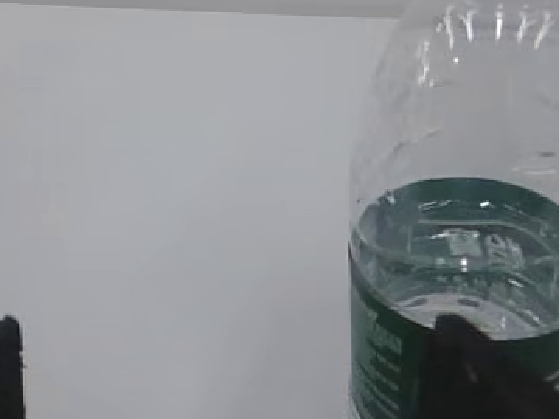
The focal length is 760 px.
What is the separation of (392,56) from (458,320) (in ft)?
1.125

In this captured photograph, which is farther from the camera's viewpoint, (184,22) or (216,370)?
(184,22)

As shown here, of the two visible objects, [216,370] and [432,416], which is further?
[216,370]

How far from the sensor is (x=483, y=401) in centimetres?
9.6

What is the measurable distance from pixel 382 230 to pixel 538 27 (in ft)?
1.077

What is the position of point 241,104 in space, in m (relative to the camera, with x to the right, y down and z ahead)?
(-0.020, -0.057, 0.408)

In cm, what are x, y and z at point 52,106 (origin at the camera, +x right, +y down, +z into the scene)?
(-12.7, -5.8, 41.5)

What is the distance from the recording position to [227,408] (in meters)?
0.254

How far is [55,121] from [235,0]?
0.580 feet

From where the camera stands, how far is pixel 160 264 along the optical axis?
31.1 centimetres

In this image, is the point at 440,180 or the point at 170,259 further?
the point at 170,259

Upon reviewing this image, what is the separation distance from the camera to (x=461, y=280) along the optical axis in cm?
17.0

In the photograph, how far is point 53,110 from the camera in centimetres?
41.2

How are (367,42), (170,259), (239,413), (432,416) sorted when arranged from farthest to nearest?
(367,42), (170,259), (239,413), (432,416)

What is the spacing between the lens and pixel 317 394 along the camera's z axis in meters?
0.258

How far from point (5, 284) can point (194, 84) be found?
17.3 centimetres

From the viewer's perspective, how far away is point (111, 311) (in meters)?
0.291

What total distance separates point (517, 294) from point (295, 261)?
147mm

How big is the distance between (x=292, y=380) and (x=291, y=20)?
0.287m

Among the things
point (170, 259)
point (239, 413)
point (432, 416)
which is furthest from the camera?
point (170, 259)

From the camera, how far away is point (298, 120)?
0.394 meters

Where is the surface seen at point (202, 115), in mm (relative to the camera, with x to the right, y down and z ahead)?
(-41, -50, 401)

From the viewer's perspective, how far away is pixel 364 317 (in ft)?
0.631
